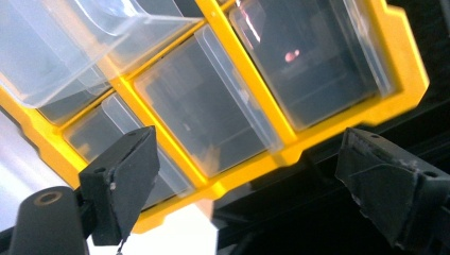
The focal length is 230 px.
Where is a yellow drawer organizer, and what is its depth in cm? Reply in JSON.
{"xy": [377, 108], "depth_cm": 18.0}
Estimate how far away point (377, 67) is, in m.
0.173
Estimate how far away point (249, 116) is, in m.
0.185
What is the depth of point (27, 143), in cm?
21.8
